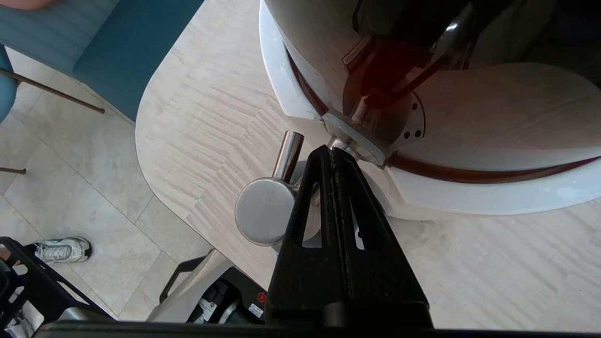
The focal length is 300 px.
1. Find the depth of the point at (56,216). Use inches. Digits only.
57.7
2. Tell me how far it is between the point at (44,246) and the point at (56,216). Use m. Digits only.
0.164
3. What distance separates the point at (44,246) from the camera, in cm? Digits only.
135.7
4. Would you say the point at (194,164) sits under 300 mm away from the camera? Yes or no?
No
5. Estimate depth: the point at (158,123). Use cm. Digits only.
44.8
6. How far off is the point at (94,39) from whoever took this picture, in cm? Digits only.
94.1
